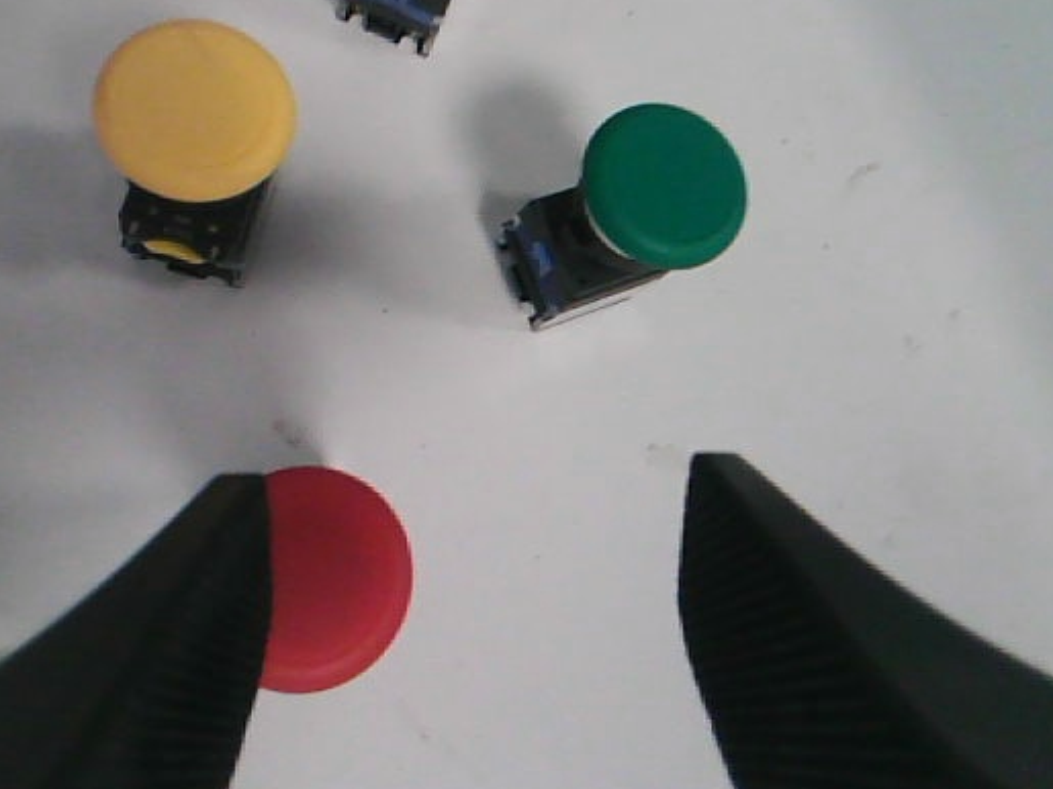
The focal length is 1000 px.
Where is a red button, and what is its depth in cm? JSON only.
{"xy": [334, 581], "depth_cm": 19.7}
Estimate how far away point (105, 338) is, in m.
0.26
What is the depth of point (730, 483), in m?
0.11
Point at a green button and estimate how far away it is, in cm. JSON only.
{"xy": [665, 189], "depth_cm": 22.1}
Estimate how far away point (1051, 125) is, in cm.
35.2
